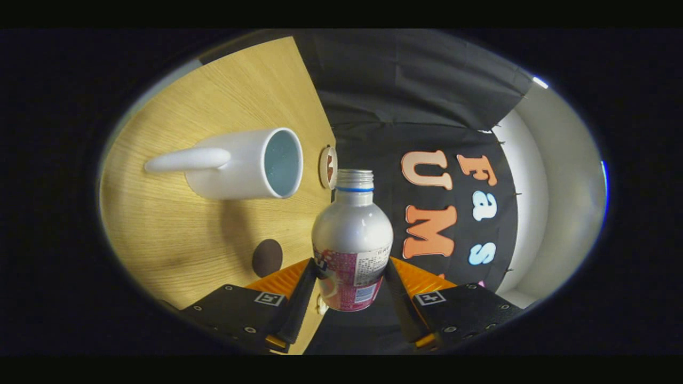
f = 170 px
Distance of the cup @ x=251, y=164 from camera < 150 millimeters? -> Yes
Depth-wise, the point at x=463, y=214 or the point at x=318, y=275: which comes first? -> The point at x=318, y=275
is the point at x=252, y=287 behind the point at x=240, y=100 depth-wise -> No
